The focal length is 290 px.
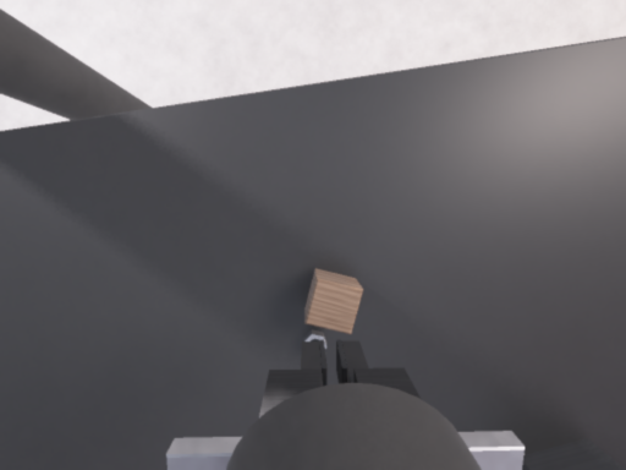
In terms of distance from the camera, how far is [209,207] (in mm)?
219

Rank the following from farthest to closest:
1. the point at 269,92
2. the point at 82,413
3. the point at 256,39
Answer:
the point at 256,39
the point at 82,413
the point at 269,92

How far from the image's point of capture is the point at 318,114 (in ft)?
0.703

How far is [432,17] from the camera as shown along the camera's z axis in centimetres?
78.1

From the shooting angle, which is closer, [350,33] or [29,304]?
[29,304]

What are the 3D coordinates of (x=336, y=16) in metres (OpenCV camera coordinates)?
(0.065, -0.592, 0.776)

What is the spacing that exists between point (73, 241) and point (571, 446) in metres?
0.437

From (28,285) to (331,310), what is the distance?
9.27 inches

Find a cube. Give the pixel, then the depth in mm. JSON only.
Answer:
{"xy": [333, 301], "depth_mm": 194}

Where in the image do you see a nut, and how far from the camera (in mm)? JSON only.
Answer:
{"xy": [314, 335], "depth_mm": 221}

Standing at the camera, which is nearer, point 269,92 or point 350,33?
point 269,92

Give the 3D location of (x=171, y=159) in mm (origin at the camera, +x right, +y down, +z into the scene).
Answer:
(-106, -57, 215)

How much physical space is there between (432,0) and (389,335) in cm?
93.9

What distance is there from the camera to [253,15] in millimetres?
771

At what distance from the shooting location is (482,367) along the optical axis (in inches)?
9.27

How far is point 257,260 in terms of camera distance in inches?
8.80

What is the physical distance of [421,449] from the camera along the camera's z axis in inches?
2.04

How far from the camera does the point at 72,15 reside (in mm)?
762

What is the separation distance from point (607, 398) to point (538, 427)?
6.2cm
